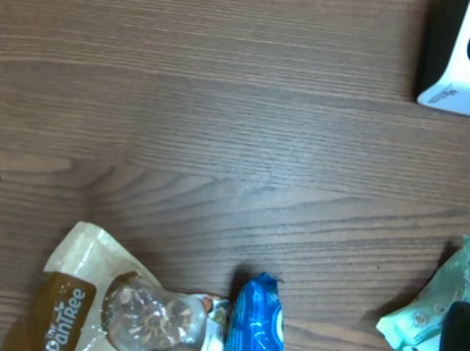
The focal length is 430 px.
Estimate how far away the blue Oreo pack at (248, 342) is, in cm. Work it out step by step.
Real size ≈ 4.4 cm
Opposite edges: (227, 342), (282, 342)
Size in pixels = 282 - 227 = 55 px
Distance = focal length * real size / size in pixels = 430 * 4.4 / 55 = 34.4 cm
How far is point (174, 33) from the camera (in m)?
0.405
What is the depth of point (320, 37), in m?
0.412
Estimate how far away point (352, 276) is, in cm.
40.1
